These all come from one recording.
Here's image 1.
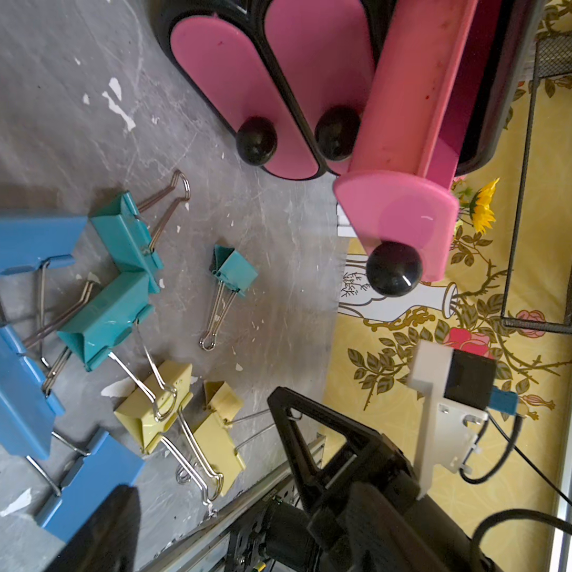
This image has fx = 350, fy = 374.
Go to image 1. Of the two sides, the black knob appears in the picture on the right.
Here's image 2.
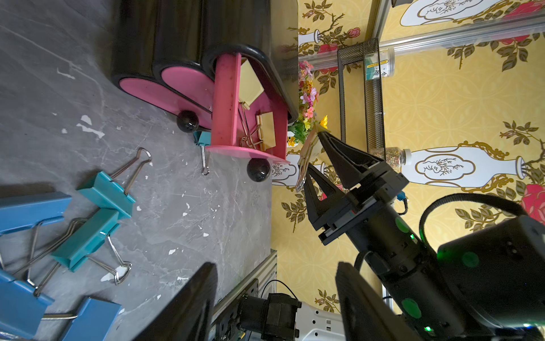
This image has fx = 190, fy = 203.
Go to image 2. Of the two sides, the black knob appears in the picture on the left.
